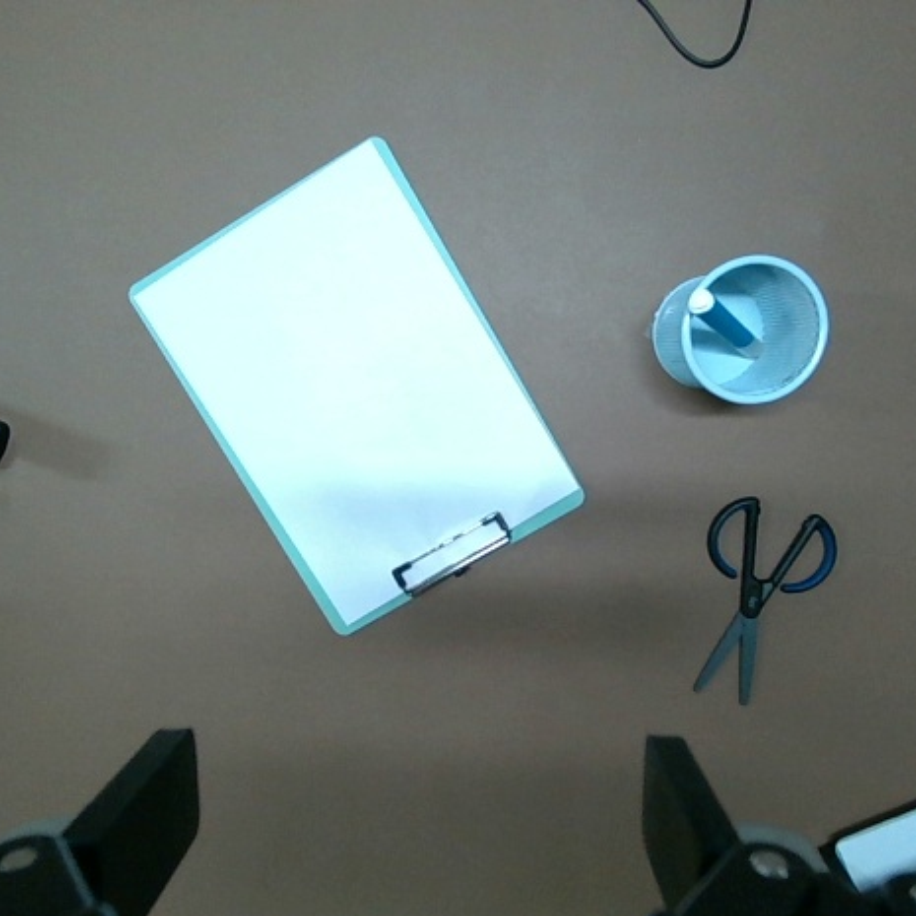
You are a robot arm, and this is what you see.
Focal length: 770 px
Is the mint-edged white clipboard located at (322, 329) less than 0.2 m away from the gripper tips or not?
No
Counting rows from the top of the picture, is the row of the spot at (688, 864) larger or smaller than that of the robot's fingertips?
Larger
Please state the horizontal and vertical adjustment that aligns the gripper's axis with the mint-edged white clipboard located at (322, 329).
0.101 m to the left / 0.121 m up
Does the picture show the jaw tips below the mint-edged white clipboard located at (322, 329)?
Yes
